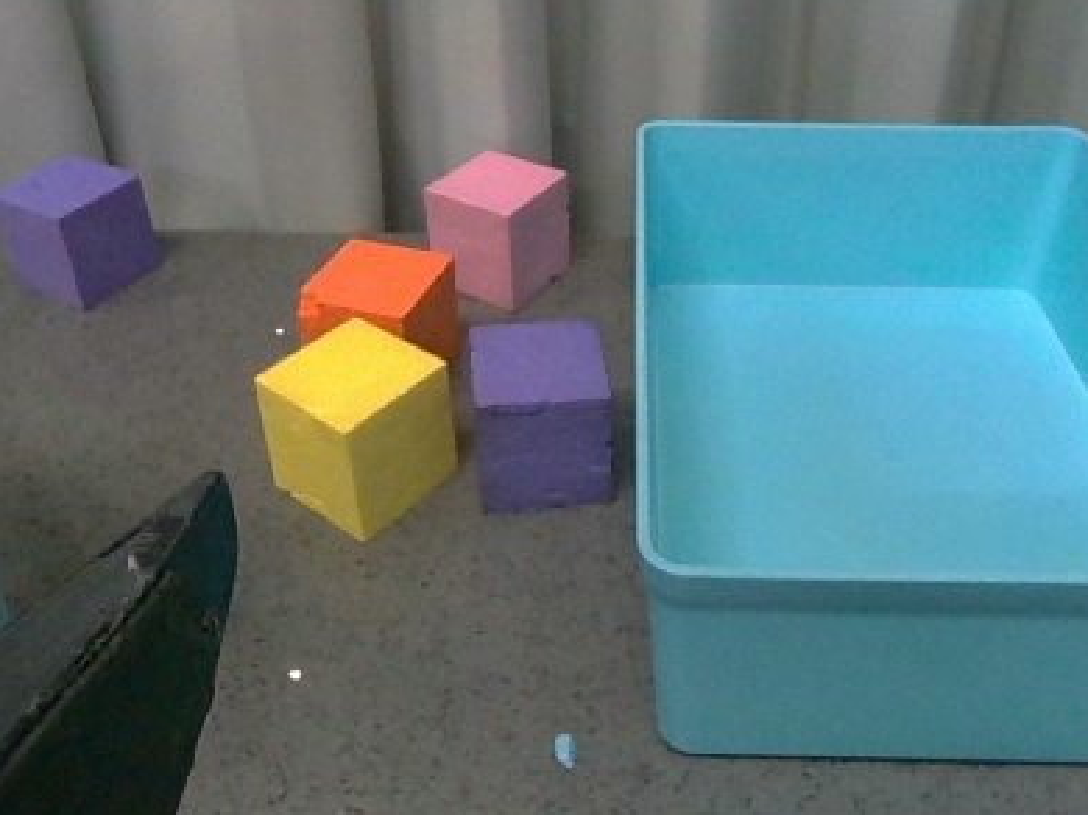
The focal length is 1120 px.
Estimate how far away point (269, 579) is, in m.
0.456
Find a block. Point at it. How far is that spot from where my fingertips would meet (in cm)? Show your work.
Where the fingertips would meet: pixel (666, 503), depth ≈ 10.0 cm
Block: pixel (358, 408), depth ≈ 45.3 cm
Forward = object depth - fingertip depth = 45.3 - 10.0 = 35.3 cm
Right of the fingertips ≈ -9.8 cm
Down from the fingertips ≈ 4.1 cm
Total distance = √(forward² + right² + down²) = √(35.3² + (-9.8)² + 4.1²) = 36.9 cm
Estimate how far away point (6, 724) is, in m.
0.068
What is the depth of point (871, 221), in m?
0.630
